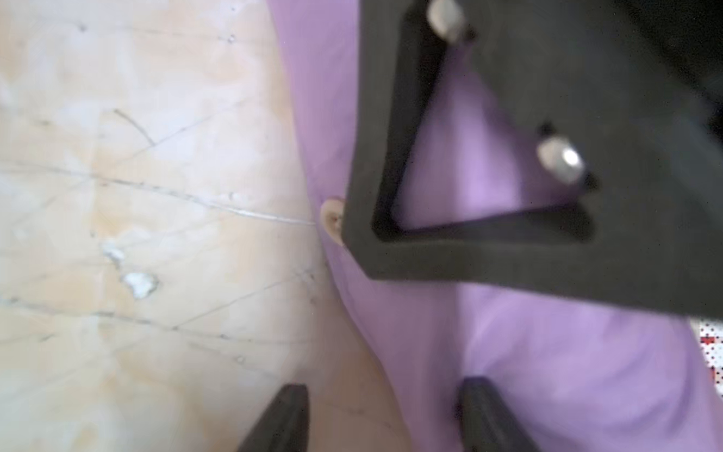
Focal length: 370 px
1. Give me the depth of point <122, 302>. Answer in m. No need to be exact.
approximately 0.09 m
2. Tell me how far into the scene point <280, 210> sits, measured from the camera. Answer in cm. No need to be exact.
approximately 11 cm
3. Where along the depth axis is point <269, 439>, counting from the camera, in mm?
approximately 77 mm
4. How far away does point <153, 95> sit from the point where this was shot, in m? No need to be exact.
approximately 0.10 m
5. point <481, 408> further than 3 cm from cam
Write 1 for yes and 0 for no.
1
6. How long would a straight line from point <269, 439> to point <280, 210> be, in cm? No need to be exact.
approximately 6 cm
